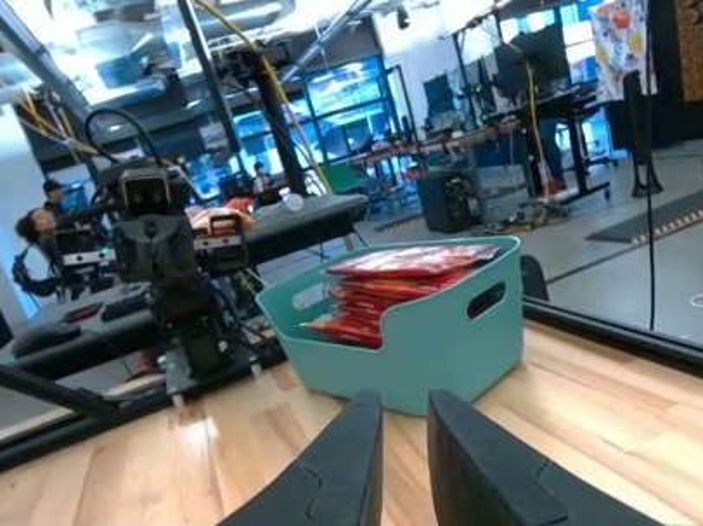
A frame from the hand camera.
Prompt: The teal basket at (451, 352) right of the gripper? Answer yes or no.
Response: Yes.

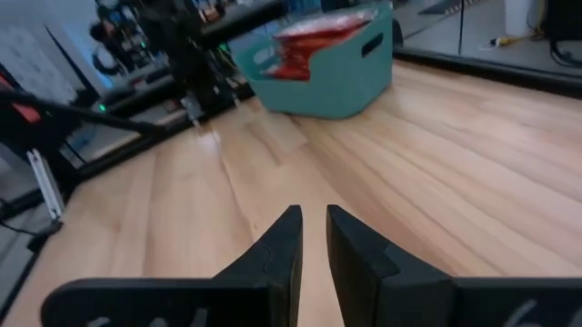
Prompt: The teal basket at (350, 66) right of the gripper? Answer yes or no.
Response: Yes.

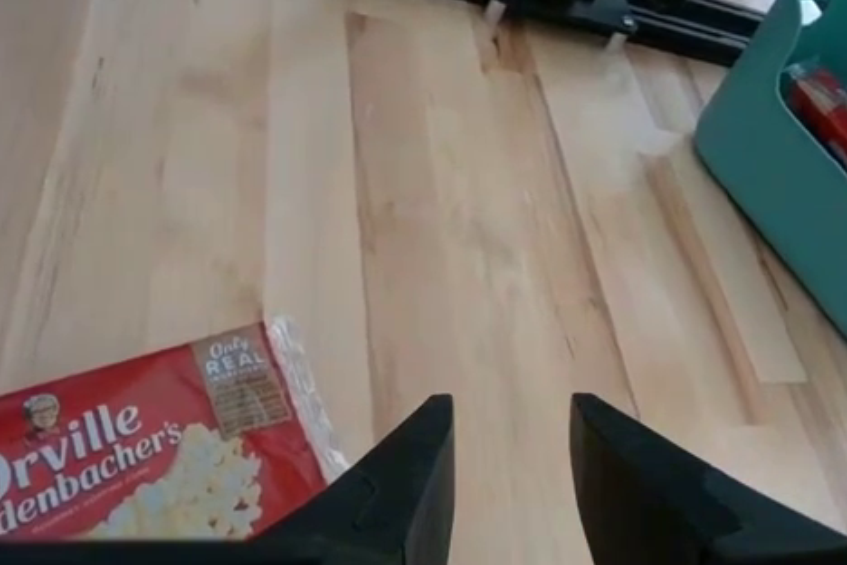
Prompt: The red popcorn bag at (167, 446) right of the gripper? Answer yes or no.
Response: No.

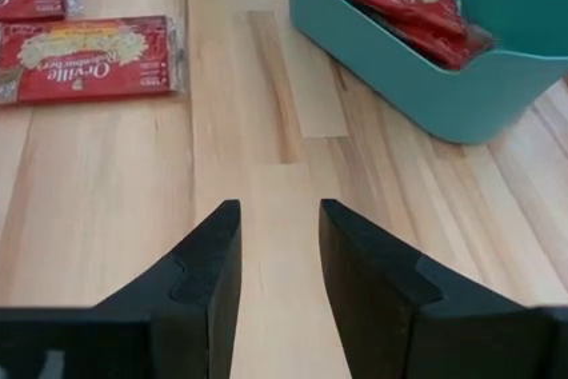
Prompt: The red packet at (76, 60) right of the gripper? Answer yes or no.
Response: No.

